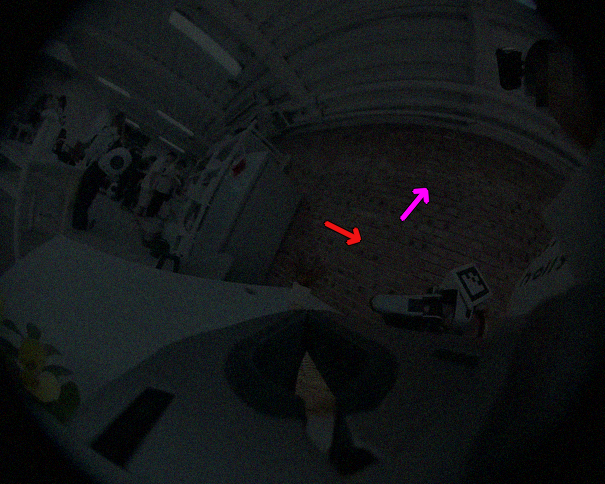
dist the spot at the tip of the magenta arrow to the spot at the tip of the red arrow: 24.8 inches
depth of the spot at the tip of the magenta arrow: 32.5 inches
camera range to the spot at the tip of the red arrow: 39.8 inches
